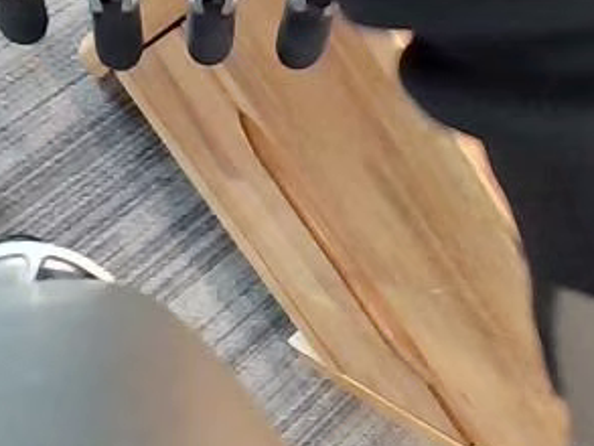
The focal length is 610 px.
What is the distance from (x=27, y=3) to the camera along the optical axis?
13.0 centimetres

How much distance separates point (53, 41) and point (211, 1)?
1.281 ft

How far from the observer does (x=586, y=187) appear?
0.059 metres

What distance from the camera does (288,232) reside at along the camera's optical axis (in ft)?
1.312

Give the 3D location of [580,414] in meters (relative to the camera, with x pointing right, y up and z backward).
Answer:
(0.030, -0.020, -0.076)

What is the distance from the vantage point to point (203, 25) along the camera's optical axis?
15.9 cm

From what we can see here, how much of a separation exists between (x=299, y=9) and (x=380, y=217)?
163 mm

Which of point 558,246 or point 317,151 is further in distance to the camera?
point 317,151

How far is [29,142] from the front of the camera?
18.89 inches

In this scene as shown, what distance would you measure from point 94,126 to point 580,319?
0.494 meters

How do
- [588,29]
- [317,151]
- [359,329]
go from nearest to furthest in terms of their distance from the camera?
1. [588,29]
2. [317,151]
3. [359,329]

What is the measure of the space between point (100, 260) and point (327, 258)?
23.4 centimetres

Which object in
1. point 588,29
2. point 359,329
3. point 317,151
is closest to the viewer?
point 588,29

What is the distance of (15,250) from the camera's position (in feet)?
1.582

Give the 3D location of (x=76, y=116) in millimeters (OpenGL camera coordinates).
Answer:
(-190, 90, -496)

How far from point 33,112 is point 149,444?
1.239 feet

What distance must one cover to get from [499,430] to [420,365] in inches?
1.94

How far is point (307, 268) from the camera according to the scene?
1.381 feet

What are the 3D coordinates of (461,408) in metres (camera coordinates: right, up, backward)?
(0.091, -0.104, -0.395)

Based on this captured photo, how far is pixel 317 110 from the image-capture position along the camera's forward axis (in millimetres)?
275

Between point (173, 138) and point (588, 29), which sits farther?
point (173, 138)

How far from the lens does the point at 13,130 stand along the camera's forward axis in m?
0.473
